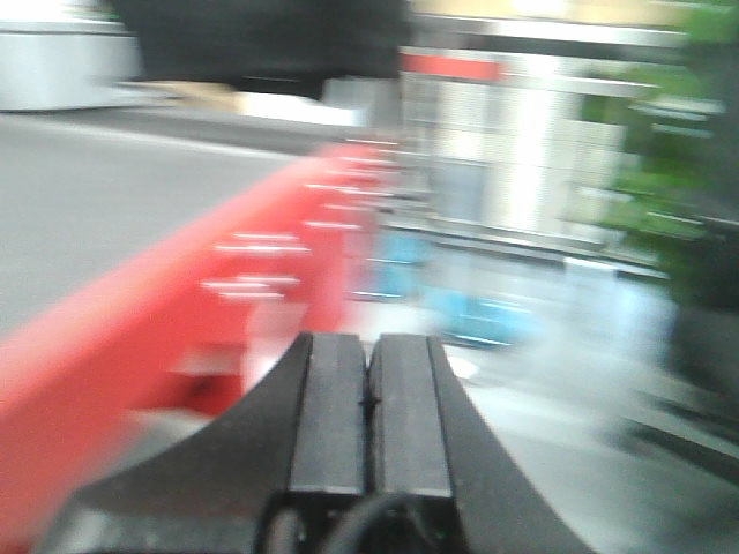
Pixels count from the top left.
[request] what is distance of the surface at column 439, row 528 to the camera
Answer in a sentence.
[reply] The surface at column 439, row 528 lies at roughly 7.0 centimetres from the camera.
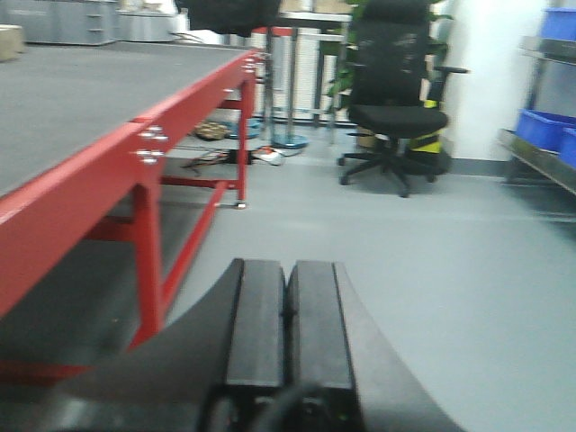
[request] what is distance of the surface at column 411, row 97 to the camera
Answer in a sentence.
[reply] The surface at column 411, row 97 lies at roughly 281.8 centimetres from the camera.
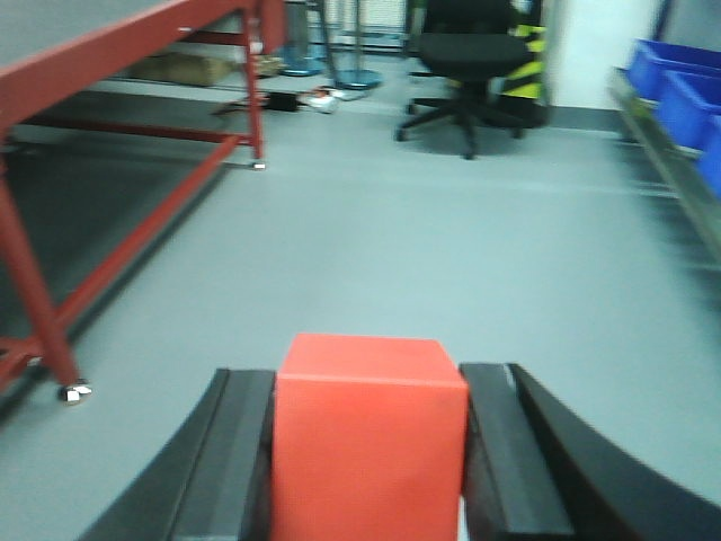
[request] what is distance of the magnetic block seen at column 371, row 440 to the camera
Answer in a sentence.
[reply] The magnetic block seen at column 371, row 440 lies at roughly 9.4 centimetres from the camera.
